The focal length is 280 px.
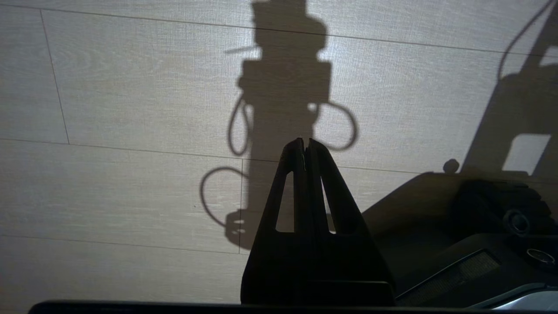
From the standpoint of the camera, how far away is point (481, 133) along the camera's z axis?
17.45 inches

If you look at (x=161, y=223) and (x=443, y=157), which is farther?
(x=161, y=223)

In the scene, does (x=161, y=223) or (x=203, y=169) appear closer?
(x=203, y=169)

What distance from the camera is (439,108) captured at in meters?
0.430

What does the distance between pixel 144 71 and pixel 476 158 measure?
53.6 centimetres

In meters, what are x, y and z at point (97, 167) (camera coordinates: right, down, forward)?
(-0.306, 0.012, 0.475)

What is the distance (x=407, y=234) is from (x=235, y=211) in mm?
306

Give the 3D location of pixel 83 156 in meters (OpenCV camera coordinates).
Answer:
(-0.326, -0.006, 0.469)

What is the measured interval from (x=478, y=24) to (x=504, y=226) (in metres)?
0.270

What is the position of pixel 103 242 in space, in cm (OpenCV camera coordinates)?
(-33.5, 15.6, 53.7)

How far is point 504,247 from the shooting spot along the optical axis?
293mm

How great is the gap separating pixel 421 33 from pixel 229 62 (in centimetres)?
27.1

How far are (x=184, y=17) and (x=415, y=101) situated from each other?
35.5 cm

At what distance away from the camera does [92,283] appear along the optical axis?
0.581 metres

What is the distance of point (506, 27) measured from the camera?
1.267ft

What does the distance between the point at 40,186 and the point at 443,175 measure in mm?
695

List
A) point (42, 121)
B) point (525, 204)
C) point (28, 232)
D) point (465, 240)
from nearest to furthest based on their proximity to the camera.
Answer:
point (465, 240) → point (525, 204) → point (42, 121) → point (28, 232)

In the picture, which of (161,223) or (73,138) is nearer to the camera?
(73,138)

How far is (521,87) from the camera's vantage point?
1.367 ft

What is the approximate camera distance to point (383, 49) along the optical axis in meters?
0.400

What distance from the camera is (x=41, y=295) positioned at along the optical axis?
59.9 cm

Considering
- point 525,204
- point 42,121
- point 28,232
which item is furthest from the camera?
point 28,232

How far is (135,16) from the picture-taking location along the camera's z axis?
1.270 ft
